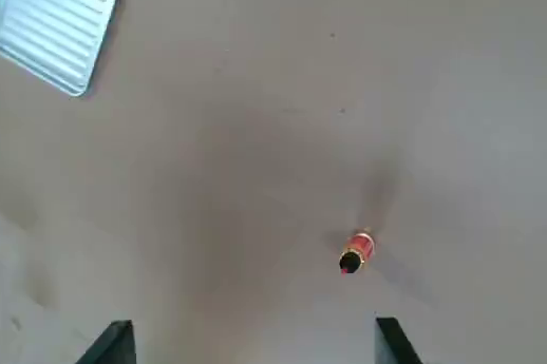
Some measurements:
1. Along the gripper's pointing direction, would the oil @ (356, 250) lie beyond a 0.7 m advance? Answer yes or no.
No
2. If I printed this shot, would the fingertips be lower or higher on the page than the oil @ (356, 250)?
Lower
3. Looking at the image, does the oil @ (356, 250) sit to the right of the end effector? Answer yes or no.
Yes
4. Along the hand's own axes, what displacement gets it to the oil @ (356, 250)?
0.095 m to the right; 0.067 m down; 0.317 m forward
